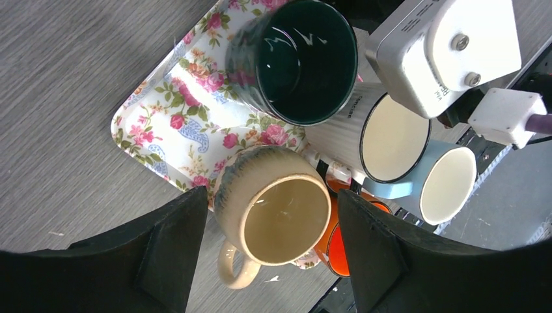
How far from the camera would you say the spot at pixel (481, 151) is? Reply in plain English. Looks like 19.3 in.
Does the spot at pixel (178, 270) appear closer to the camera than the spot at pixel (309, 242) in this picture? Yes.
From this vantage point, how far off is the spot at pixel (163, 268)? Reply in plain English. Its depth is about 3.6 in.
